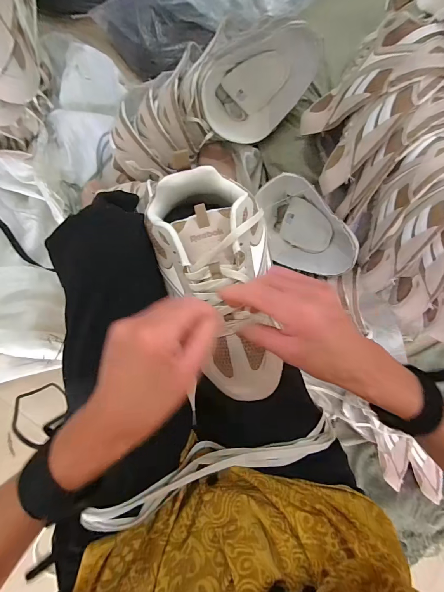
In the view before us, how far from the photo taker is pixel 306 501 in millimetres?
293

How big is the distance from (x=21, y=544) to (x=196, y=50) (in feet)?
2.810

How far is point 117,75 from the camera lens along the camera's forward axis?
0.723 meters

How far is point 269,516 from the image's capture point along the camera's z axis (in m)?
0.276

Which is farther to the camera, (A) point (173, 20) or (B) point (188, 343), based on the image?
(A) point (173, 20)

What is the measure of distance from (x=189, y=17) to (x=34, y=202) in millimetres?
532

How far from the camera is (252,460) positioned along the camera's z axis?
31.5 centimetres

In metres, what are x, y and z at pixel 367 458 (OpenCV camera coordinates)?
(0.316, 0.354, 0.650)

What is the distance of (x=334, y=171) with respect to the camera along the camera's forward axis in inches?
19.27

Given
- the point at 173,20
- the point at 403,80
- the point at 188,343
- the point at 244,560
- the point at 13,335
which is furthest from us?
the point at 173,20

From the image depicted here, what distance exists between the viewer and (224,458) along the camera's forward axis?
320mm

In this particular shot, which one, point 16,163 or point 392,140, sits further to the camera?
point 16,163

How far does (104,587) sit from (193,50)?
2.951ft

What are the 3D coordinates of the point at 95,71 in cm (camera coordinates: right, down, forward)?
(-30.1, -53.3, 71.0)

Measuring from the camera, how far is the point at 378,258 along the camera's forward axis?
502 mm

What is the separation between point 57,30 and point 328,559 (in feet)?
3.620

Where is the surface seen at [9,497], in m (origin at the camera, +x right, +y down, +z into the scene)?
(-0.134, 0.127, 0.188)

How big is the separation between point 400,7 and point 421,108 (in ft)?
0.429

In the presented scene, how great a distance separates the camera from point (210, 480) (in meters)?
0.318

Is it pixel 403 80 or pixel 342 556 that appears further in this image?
pixel 403 80

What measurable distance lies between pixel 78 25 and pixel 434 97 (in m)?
0.816

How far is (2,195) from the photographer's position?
0.654 metres

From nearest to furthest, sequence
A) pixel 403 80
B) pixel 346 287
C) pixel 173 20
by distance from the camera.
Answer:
pixel 403 80
pixel 346 287
pixel 173 20
